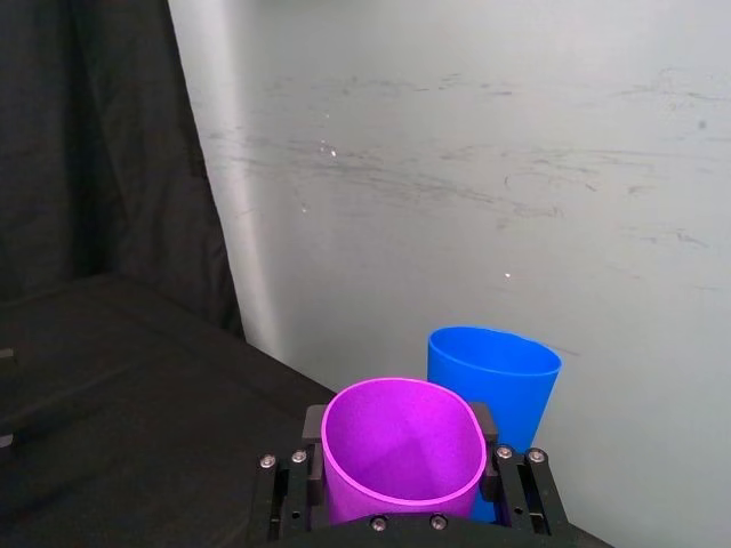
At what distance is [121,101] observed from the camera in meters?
0.756

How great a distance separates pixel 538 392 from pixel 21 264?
2.604 feet

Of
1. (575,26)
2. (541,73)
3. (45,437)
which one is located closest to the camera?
(45,437)

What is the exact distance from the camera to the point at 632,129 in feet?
1.547

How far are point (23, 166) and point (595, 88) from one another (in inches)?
30.80

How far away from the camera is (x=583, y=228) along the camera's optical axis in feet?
1.766

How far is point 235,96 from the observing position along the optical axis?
0.867 m

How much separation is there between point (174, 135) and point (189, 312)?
370 millimetres

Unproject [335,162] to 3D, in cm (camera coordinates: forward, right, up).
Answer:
(76.1, -5.0, 19.0)

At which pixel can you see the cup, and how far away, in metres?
[400, 446], 0.166 metres

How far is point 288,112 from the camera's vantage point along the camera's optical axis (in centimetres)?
79.0

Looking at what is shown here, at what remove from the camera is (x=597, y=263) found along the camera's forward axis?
1.775 ft

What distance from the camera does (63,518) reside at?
0.341 metres

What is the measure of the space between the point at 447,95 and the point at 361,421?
0.529m

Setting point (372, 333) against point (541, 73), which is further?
point (372, 333)

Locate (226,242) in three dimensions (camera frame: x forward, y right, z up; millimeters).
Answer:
(1014, -311, 73)

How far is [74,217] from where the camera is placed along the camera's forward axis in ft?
2.409

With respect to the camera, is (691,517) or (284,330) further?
(284,330)
